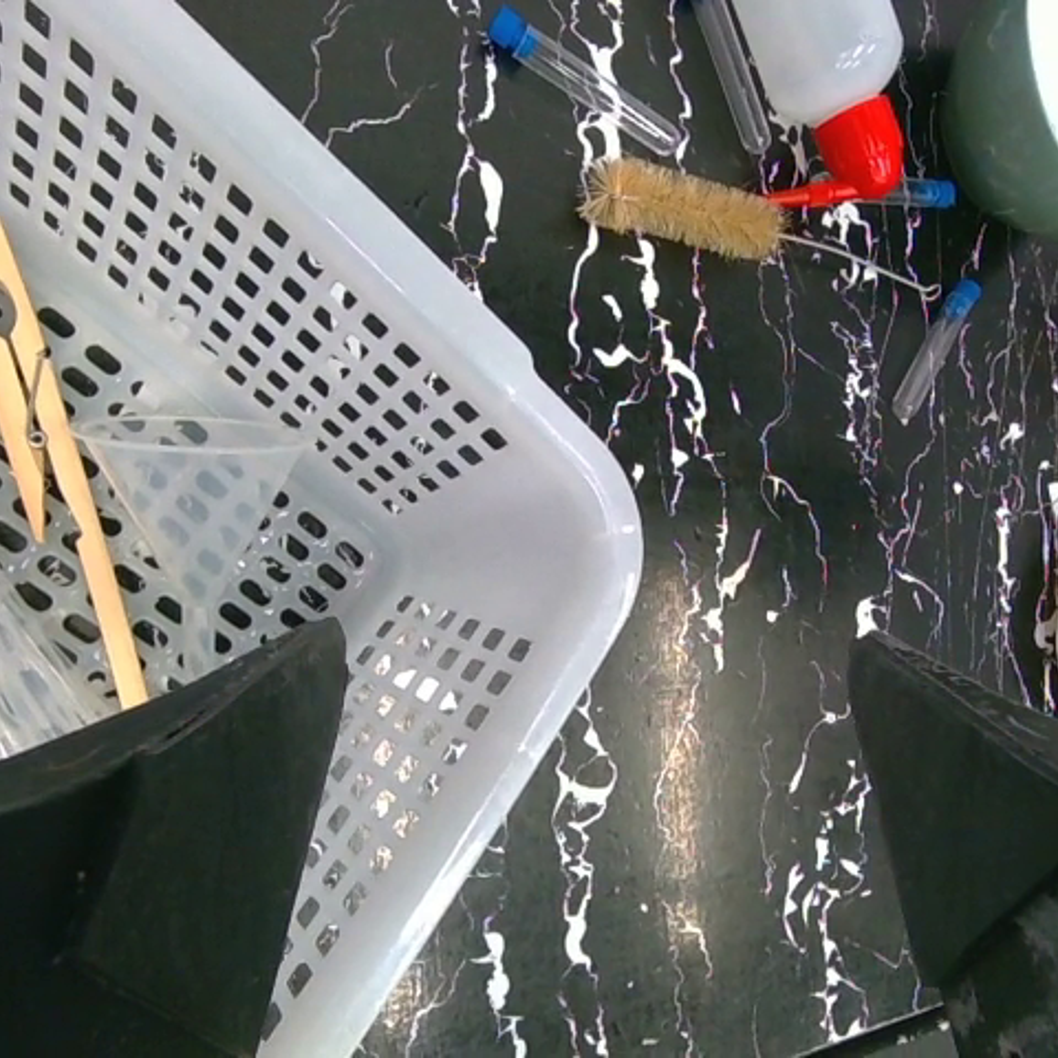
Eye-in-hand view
1. Trimming one side off the image so that the red cap at pixel (860, 142) stays in, which side goes, the right or left?
Left.
2. Which way should the white basket at pixel (208, 263) slide to get closer to the centre of the photo, left or right?
Right.
